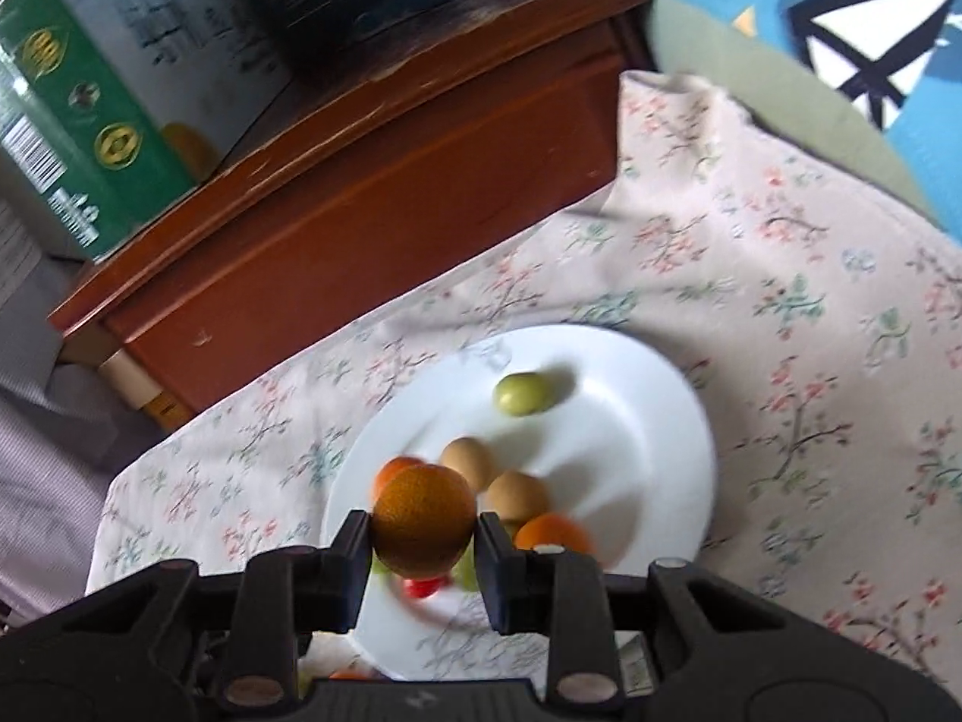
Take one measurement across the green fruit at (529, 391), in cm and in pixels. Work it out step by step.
True size ~ 3.1 cm
Edges: (493, 399), (551, 387)
Apparent size = sqrt((551 - 493)**2 + (399 - 387)**2) = 59 px
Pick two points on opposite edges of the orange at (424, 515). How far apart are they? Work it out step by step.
True size ~ 2.9 cm
Edges: (396, 573), (448, 469)
Apparent size = sqrt((448 - 396)**2 + (573 - 469)**2) = 116 px
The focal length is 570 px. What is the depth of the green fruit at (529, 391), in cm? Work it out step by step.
Distance from the camera = focal length * true size / apparent size = 570 * 3.1 / 59 = 29.9 cm
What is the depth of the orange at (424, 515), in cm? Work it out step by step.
Distance from the camera = focal length * true size / apparent size = 570 * 2.9 / 116 = 14.2 cm
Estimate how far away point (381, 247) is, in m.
0.387
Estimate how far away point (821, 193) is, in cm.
19.2
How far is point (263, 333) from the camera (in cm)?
42.2
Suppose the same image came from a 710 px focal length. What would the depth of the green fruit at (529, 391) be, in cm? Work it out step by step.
Distance from the camera = focal length * true size / apparent size = 710 * 3.1 / 59 = 37.3 cm
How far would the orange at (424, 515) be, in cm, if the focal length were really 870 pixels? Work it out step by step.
Distance from the camera = focal length * true size / apparent size = 870 * 2.9 / 116 = 21.8 cm
